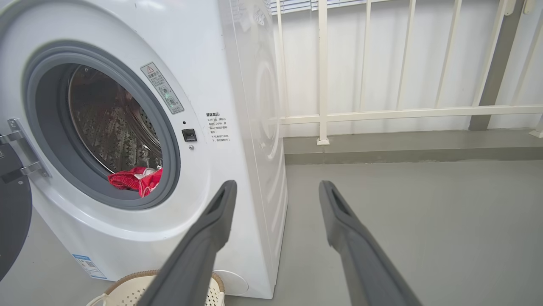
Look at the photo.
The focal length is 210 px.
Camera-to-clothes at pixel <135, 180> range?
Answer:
48.9 centimetres
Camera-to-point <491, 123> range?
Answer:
102.7 centimetres
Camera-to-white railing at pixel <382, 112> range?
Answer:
100.1 centimetres
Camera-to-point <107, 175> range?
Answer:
49.3 centimetres
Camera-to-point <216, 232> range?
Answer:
7.5 centimetres
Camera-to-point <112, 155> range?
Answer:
56.1 centimetres
